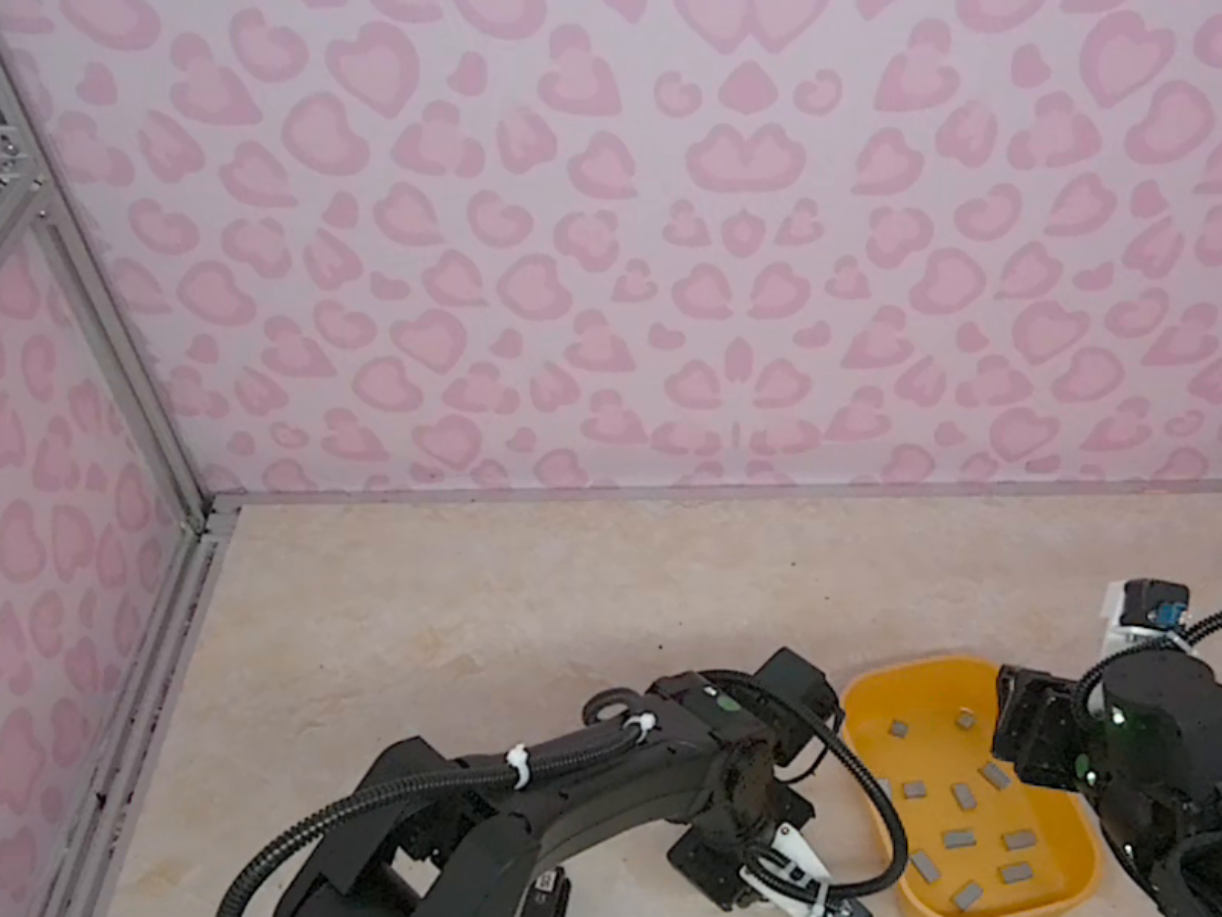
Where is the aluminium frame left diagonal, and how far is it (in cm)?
(12, 191), 91.5 cm
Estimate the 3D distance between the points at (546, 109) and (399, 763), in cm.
63.2
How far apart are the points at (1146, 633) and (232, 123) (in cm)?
81.6
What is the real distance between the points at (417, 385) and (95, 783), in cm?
48.8
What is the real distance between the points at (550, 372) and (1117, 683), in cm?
70.1
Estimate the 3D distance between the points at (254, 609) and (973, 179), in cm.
79.7
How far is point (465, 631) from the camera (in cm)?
112.4
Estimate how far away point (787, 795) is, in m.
0.861
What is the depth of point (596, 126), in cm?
95.9
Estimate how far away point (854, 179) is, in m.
1.000
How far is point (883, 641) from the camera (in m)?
1.108
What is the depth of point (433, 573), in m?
1.184
